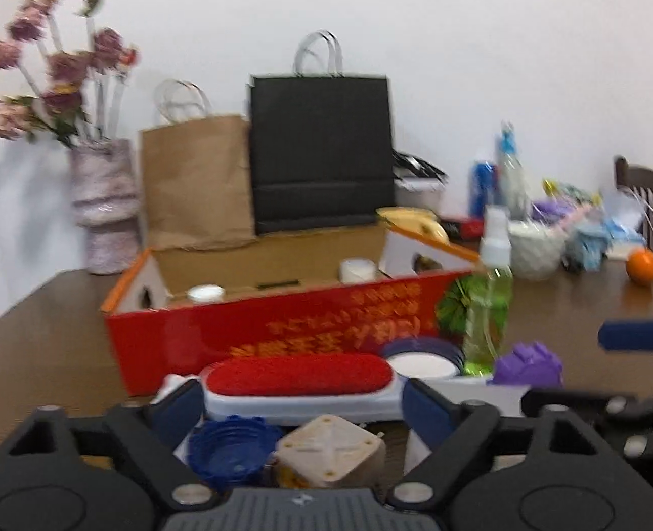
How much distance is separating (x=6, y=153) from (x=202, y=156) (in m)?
0.480

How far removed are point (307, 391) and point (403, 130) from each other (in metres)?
0.691

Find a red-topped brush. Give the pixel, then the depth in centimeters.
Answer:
[299,381], 22.8 centimeters

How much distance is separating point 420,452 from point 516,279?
1.408 feet

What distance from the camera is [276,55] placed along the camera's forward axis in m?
0.678

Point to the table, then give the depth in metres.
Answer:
(28, 337), 0.348 metres

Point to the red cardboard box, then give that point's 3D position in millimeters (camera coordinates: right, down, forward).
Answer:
[275, 328], at (-37, 46, 273)

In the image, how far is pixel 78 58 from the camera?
425 millimetres

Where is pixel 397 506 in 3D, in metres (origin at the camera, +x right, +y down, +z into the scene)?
(0.013, 0.041, 0.055)

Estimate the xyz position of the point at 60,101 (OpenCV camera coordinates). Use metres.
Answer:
(-0.407, -0.266, 0.441)

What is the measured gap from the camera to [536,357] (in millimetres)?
201

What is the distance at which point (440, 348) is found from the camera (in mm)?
303

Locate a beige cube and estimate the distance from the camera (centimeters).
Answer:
(332,451), 16.2 centimeters

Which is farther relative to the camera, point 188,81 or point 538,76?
point 538,76

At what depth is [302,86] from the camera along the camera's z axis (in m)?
0.612

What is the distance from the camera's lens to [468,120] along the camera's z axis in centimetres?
80.2

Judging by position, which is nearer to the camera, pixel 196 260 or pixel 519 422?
pixel 519 422

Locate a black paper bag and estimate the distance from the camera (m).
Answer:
(320,146), 0.641 m

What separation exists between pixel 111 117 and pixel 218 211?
0.313 meters

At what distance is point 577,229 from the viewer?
0.554 meters

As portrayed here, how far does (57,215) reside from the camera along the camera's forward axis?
64.9 cm

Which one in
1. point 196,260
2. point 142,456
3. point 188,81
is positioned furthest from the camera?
point 188,81

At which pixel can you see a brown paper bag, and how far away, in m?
(194, 176), 0.645 m
